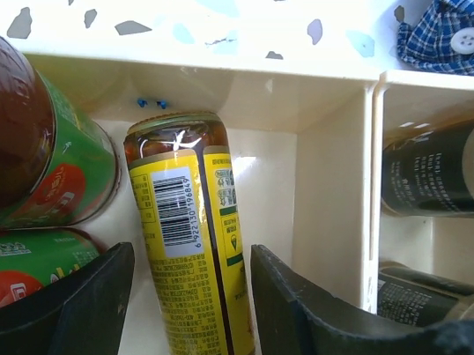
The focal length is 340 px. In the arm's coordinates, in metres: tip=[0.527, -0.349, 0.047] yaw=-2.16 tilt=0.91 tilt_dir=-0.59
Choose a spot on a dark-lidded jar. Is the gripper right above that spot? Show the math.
Dark-lidded jar: at (178, 152)
Going straight down, the gripper lands at: (191, 251)
Offset right in the image ≈ -0.003 m
Offset up in the image ≈ 0.037 m
Image right, in the arm's axes = (cos(yaw), sin(yaw)) = (cos(-2.16), sin(-2.16)) = (-0.556, -0.831)
Image up, in the arm's axes = (-sin(yaw), cos(yaw)) = (0.831, -0.556)
Move = offset right · image right + offset up · image up = -0.003 · (-0.556, -0.831) + 0.037 · (0.831, -0.556) = (0.032, -0.018) m
Goal = tip + move = (0.527, -0.349) + (0.032, -0.018) = (0.559, -0.367) m
Distance to move = √(0.032² + (-0.018)²) = 0.037 m
Lined up (within 0.02 m)? 0.037 ≥ 0.02, so no
